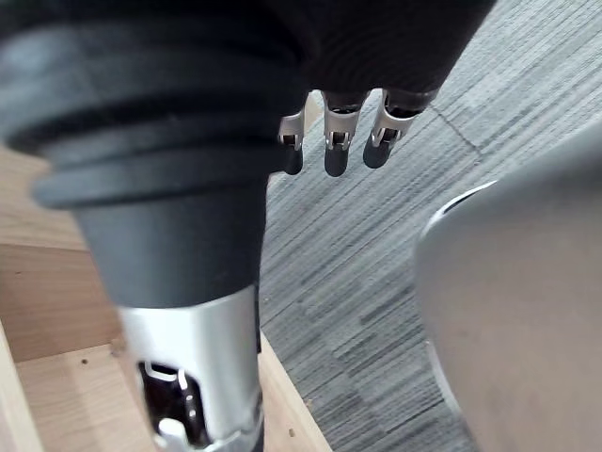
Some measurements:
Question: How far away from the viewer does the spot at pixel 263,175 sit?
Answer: about 0.054m

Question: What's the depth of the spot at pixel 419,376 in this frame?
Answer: about 0.535m

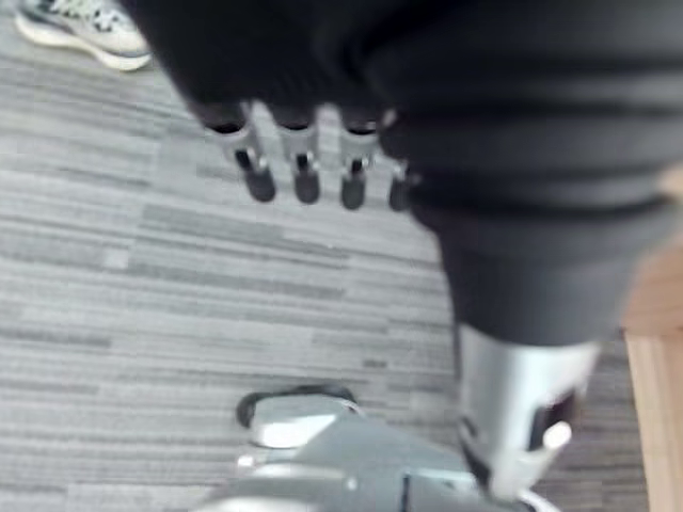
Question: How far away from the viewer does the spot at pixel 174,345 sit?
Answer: about 0.533m

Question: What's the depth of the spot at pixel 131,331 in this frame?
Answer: about 0.524m

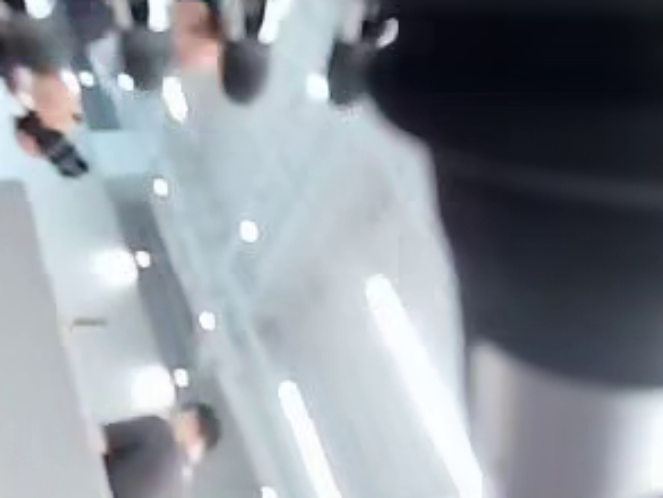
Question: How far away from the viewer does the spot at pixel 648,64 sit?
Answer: about 0.051m

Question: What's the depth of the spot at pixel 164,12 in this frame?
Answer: about 0.175m

